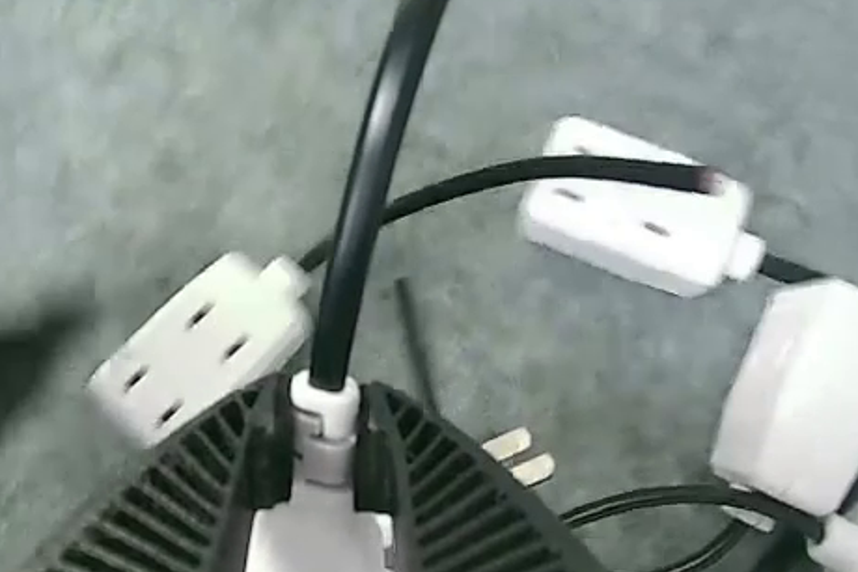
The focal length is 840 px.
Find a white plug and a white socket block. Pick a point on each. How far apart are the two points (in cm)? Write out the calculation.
White plug: pixel (312, 571), depth ≈ 13.7 cm
White socket block: pixel (206, 347), depth ≈ 19.7 cm
Gap across the image ≈ 4.3 cm
Depth gap = 19.7 - 13.7 = 6.0 cm
Straight-line distance = √(gap across the image² + depth gap²) = √(4.3² + 6.0²) = 7.4 cm
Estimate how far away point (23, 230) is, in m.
0.226
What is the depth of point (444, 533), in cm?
9.6
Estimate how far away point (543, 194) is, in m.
0.205
